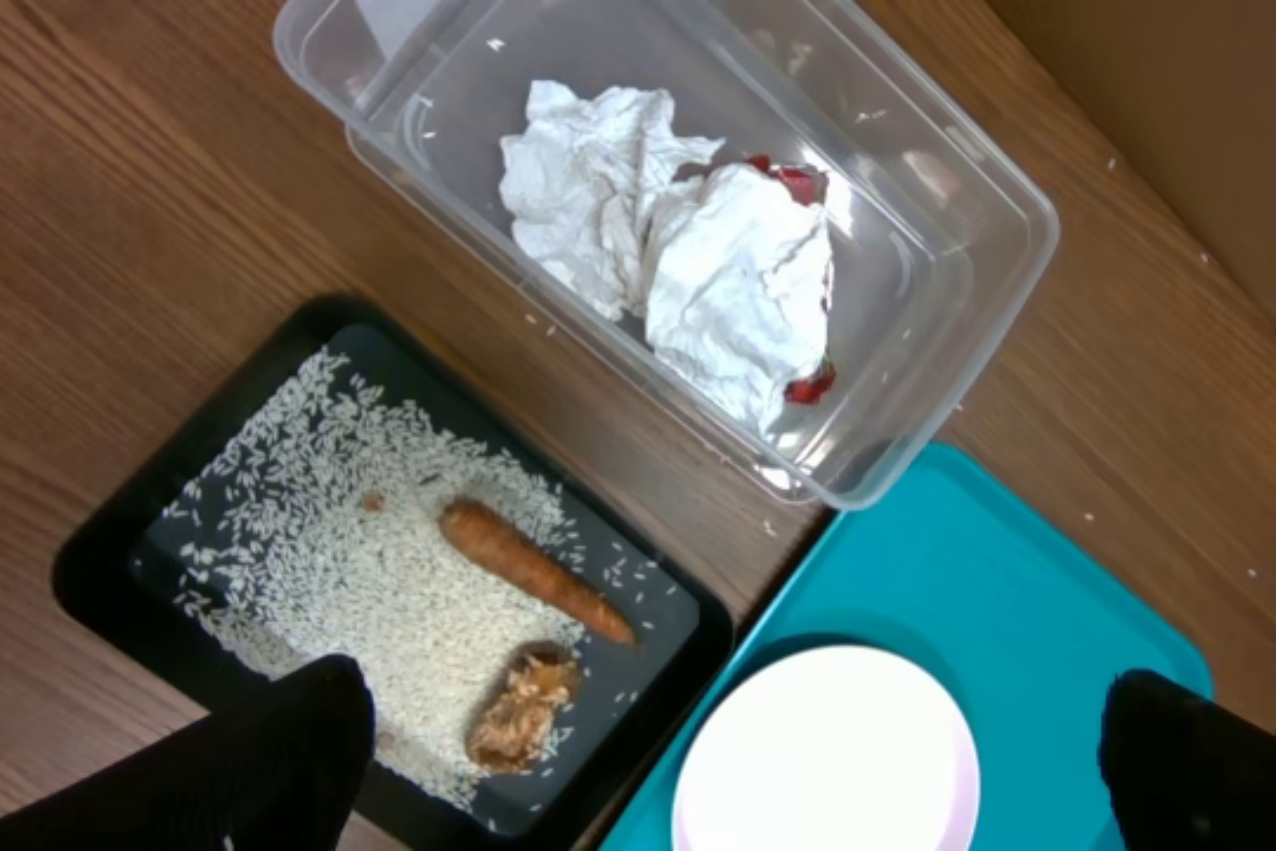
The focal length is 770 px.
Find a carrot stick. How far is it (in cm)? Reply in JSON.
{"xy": [483, 535], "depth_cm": 38.4}
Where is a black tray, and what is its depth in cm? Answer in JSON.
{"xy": [114, 566], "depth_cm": 36.2}
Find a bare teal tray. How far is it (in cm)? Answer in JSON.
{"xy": [944, 580], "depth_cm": 47.5}
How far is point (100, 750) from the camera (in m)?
0.36
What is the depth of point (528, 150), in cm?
38.8
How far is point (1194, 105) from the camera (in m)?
0.44
